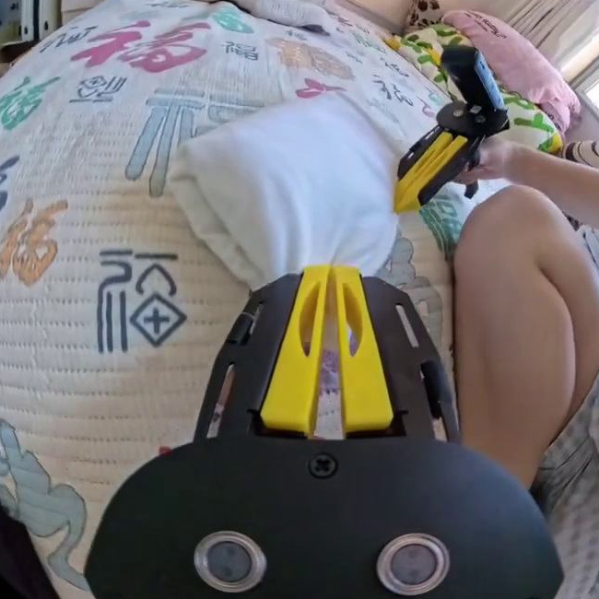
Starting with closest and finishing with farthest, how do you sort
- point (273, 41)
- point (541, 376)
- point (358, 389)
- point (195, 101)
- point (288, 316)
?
point (358, 389), point (288, 316), point (541, 376), point (195, 101), point (273, 41)

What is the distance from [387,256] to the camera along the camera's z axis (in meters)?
0.20

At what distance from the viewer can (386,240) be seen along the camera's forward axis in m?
0.19

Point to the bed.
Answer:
(51, 253)

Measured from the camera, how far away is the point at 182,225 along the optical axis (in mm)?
150

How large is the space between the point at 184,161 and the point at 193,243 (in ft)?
0.19

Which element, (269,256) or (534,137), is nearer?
(269,256)

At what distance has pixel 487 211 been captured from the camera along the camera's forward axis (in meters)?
0.20

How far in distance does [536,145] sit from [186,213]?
3.256 ft

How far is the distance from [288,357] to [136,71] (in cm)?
32.0

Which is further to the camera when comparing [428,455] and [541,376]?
[541,376]

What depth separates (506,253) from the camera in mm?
170

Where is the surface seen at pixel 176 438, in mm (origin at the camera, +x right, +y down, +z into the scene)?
(-64, 72, 117)

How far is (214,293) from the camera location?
0.15 m

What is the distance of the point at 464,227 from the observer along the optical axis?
0.746ft

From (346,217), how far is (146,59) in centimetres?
30.2

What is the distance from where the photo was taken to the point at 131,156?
14.9 centimetres

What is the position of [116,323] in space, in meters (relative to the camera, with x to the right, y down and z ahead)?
(-0.098, 0.016, 0.121)
